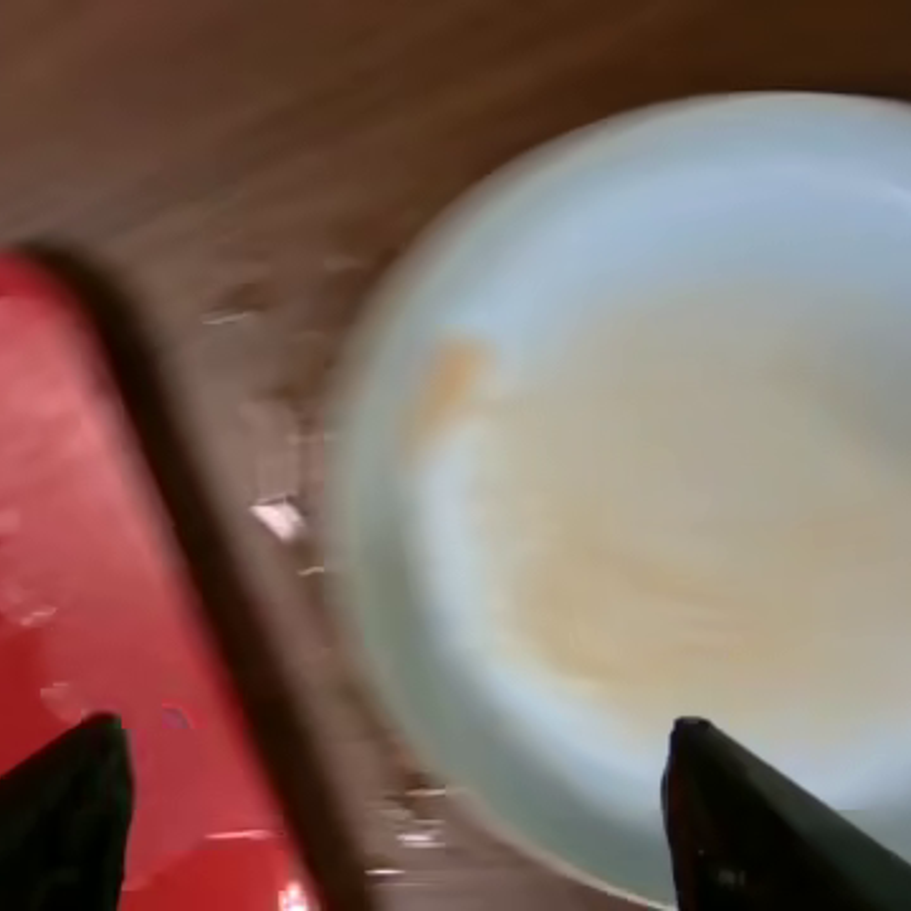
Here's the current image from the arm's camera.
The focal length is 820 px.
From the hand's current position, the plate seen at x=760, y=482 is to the right.
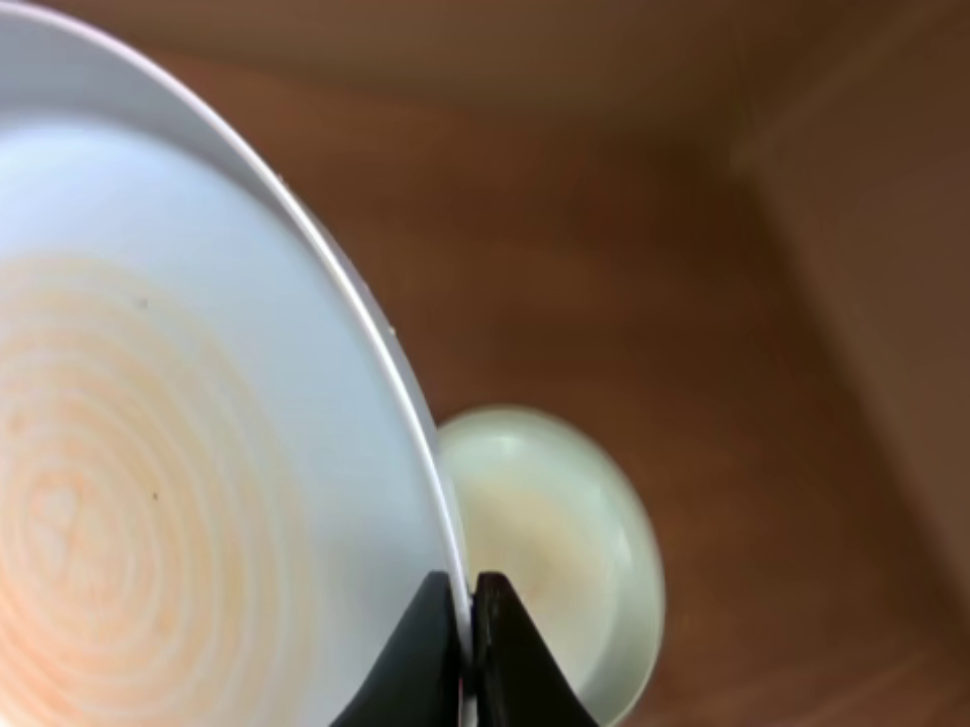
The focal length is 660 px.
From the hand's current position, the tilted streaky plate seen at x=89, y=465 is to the left.
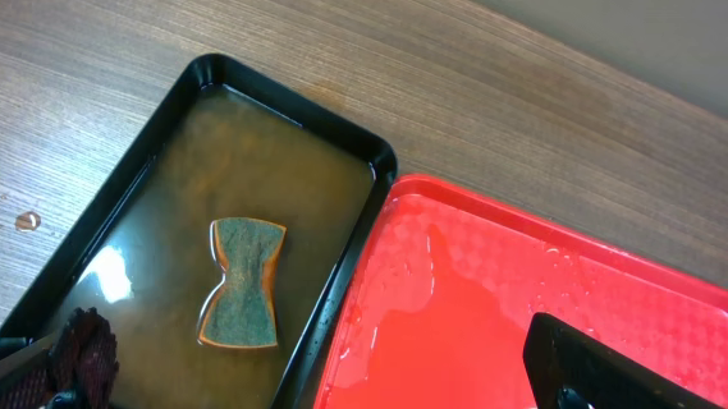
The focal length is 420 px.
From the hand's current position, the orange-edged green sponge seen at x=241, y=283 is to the left.
